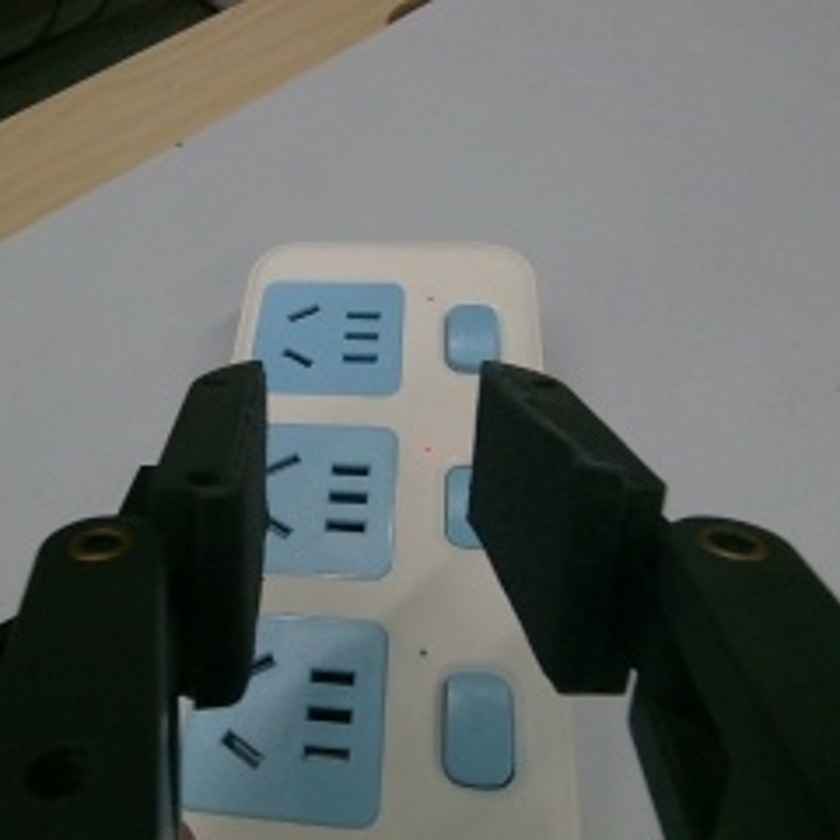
The real-world width of the blue switch @ [474, 691] is close to 1 cm.
